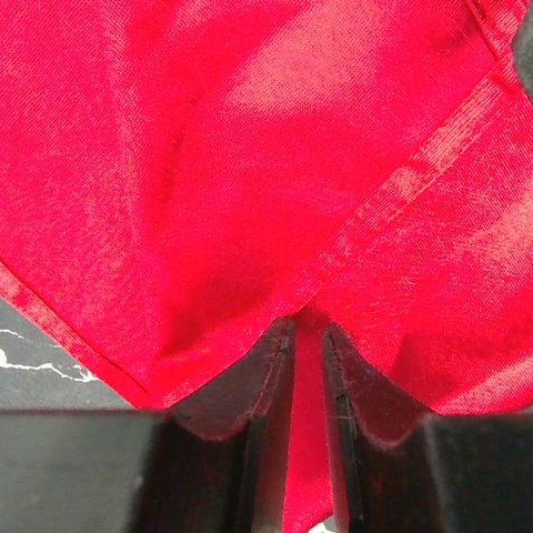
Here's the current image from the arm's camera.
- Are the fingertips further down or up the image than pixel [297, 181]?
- Down.
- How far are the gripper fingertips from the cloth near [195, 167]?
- 5.8 centimetres.
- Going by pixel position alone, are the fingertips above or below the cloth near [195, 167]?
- Below.
